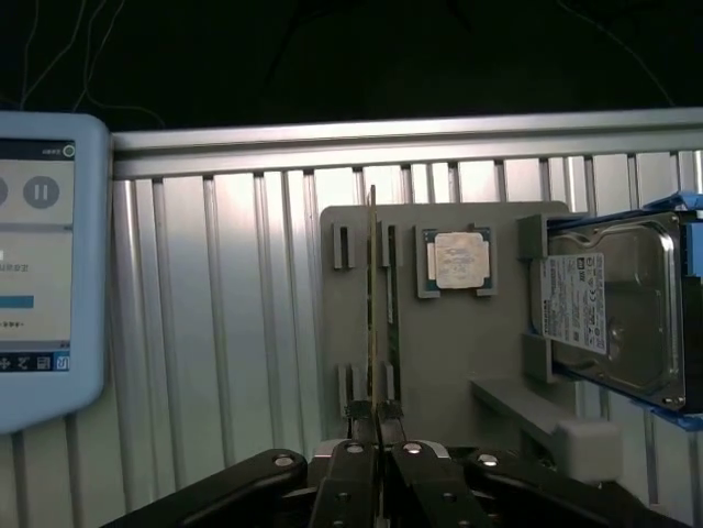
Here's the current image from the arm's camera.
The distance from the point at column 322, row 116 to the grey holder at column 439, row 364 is 96.6 centimetres.
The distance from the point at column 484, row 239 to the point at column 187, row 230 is 23.5 centimetres.
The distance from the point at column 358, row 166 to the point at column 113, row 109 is 106.0 centimetres.
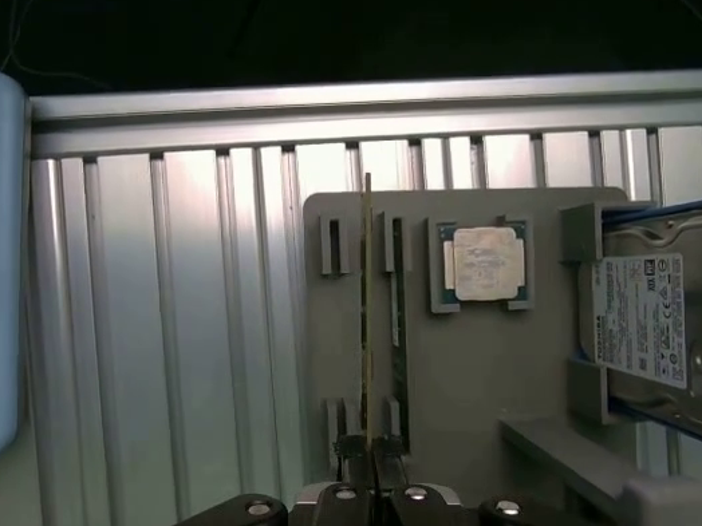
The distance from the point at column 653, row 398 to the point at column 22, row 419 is 35.0 centimetres.
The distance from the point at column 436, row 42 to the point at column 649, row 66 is 51.8 centimetres.
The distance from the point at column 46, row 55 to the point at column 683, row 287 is 126.8 centimetres.
